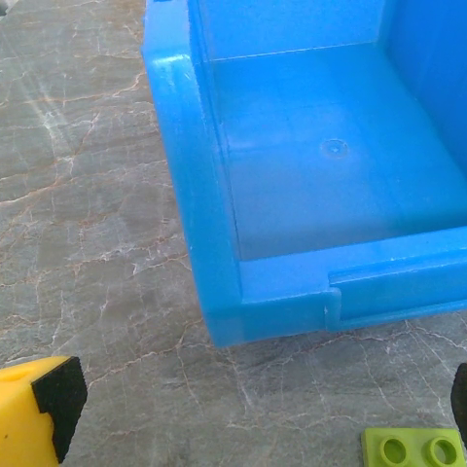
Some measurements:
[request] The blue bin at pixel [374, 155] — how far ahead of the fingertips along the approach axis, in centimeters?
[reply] About 14.7 cm
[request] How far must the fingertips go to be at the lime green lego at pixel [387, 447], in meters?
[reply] About 0.063 m
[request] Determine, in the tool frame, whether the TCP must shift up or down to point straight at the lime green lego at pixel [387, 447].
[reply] Down
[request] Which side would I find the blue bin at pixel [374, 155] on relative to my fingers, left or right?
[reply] Right
